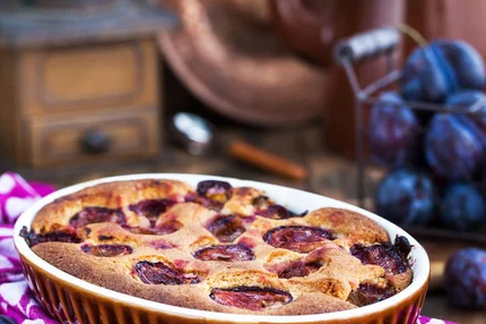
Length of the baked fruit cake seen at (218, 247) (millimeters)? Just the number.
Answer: 221
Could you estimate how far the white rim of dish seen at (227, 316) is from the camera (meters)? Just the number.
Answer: 0.739
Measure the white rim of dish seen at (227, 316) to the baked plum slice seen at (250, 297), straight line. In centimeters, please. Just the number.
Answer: 4.2
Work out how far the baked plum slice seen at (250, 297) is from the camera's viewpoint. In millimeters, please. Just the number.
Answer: 777
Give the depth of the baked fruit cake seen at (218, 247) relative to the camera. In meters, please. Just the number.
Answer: 0.835
